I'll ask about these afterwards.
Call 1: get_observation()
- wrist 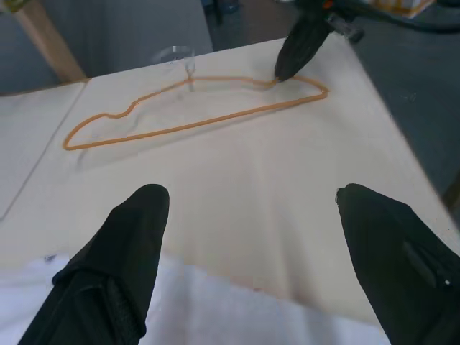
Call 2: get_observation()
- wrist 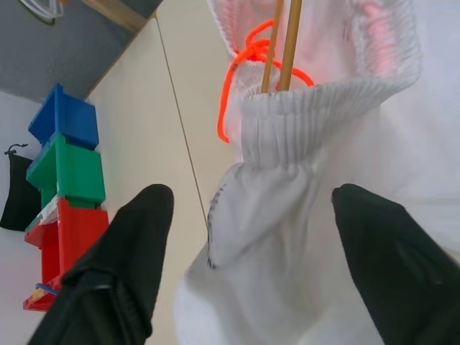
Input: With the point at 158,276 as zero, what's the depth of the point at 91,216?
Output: Roughly 363 mm farther from the camera.
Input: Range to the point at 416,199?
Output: Roughly 184 mm from the viewpoint.
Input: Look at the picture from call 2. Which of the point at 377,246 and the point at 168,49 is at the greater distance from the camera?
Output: Probably the point at 168,49.
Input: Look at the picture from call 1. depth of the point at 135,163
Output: 292 mm or so.
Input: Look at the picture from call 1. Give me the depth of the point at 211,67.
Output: Depth: 388 mm.
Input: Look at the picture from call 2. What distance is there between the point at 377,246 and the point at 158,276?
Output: My estimate is 59 mm.
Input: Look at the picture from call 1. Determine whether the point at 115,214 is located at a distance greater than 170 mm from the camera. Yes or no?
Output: no
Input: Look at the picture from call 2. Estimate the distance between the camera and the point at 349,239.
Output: Maybe 86 mm.
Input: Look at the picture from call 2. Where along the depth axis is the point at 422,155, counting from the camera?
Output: The point at 422,155 sits about 187 mm away.
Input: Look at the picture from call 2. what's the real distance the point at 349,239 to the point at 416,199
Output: About 131 mm.
